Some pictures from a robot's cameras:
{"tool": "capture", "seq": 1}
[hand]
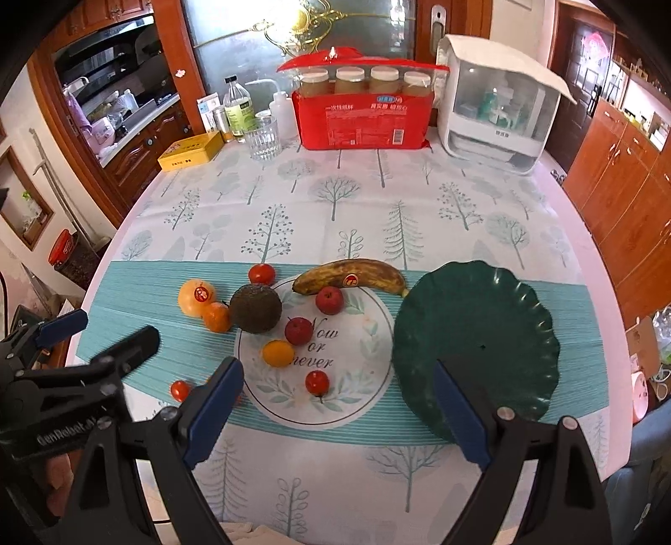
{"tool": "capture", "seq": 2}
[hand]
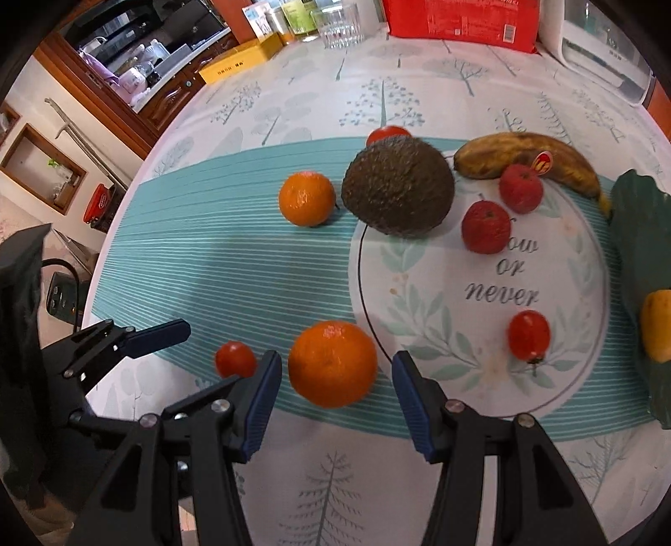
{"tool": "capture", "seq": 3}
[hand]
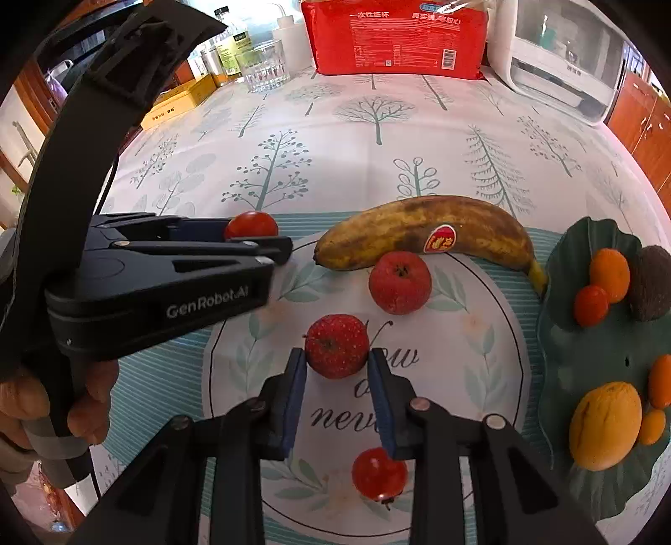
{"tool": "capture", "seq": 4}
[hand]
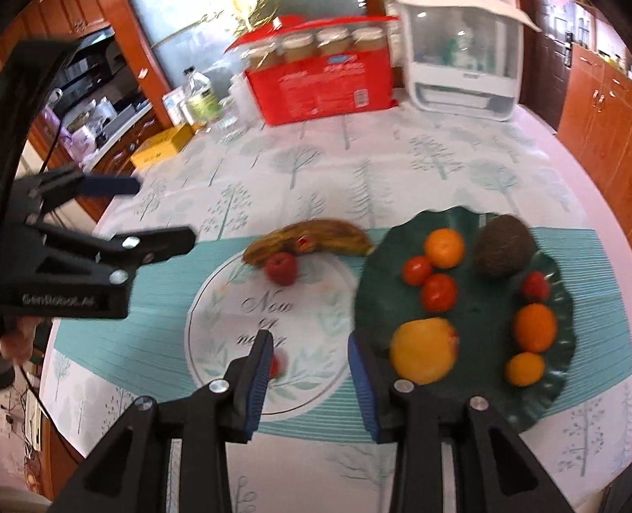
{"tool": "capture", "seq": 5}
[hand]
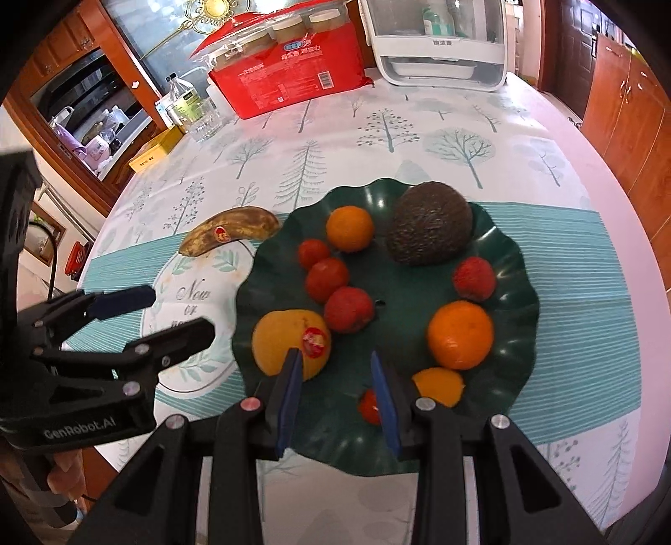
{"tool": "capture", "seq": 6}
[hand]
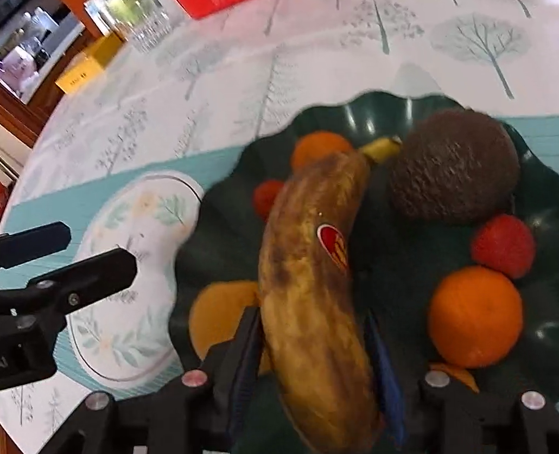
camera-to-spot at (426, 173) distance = 5.6 inches
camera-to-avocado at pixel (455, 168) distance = 5.3 inches
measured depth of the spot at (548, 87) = 7.0 inches
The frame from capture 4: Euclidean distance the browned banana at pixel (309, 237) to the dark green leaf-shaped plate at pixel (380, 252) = 3.0 inches
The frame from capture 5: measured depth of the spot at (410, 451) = 2.6 inches
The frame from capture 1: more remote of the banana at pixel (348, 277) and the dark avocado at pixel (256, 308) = the banana
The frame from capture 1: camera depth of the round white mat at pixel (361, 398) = 10.7 inches
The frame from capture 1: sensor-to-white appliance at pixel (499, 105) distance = 14.0 inches
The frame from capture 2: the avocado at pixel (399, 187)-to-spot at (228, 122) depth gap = 6.6 inches
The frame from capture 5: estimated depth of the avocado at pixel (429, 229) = 6.4 inches
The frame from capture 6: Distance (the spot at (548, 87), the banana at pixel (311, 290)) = 9.8 inches
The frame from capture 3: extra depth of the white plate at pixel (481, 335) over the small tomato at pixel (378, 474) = 1.5 inches
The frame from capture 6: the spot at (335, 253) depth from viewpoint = 4.6 inches
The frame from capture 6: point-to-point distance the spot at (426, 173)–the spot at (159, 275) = 8.3 inches
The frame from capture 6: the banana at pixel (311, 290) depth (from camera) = 4.1 inches
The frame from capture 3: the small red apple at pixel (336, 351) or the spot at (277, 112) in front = the small red apple at pixel (336, 351)
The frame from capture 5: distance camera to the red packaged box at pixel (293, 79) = 14.5 inches
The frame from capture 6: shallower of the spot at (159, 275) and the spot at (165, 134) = the spot at (159, 275)
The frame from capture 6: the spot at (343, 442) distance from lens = 3.3 inches
